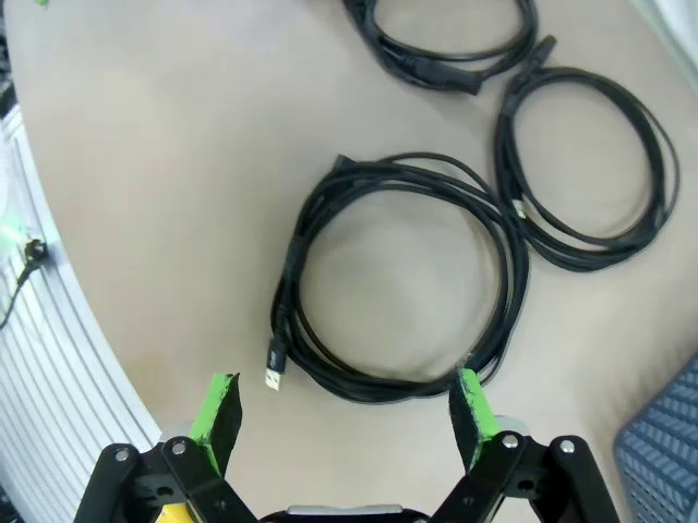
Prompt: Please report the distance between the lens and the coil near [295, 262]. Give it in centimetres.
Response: Approx. 25.8 centimetres.

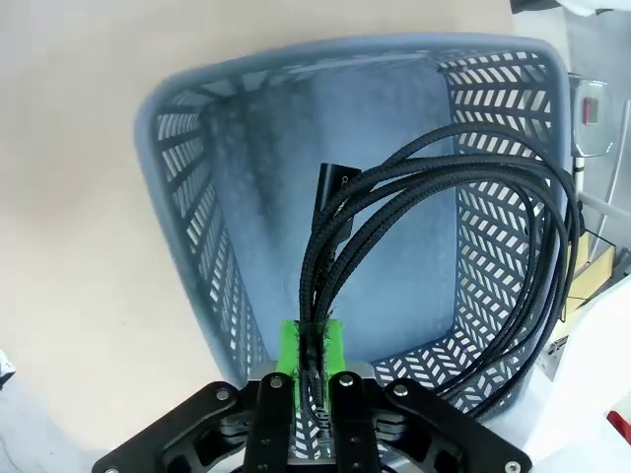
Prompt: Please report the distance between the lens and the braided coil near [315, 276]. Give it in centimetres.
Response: Approx. 13.7 centimetres.

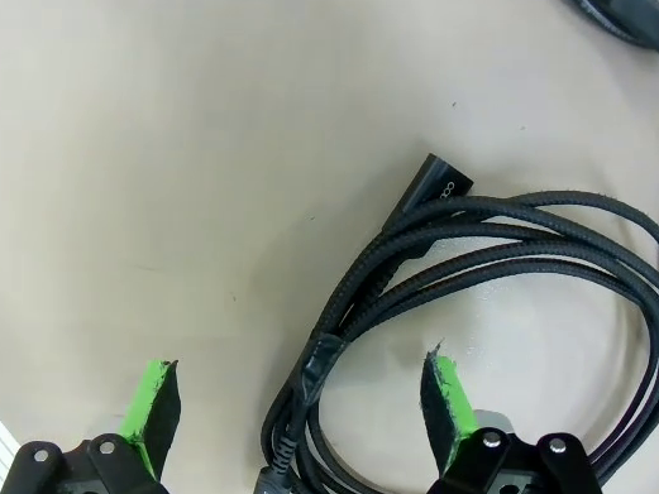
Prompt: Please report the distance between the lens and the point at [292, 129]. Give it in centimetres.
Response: Approx. 14.4 centimetres.

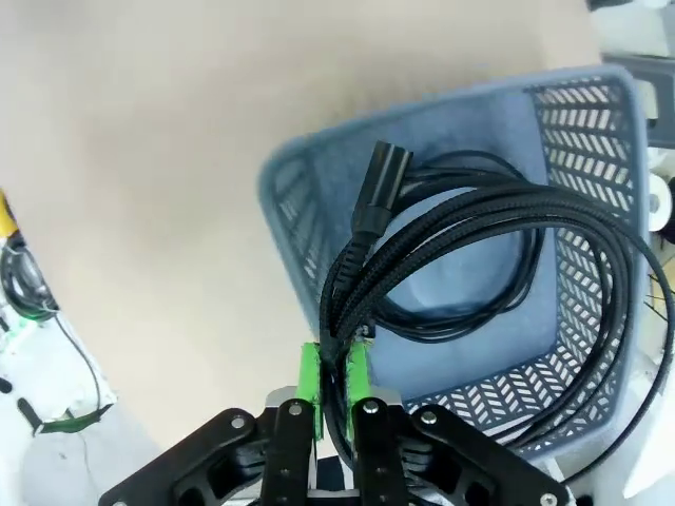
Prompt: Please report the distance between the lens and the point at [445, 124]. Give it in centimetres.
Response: Approx. 27.8 centimetres.

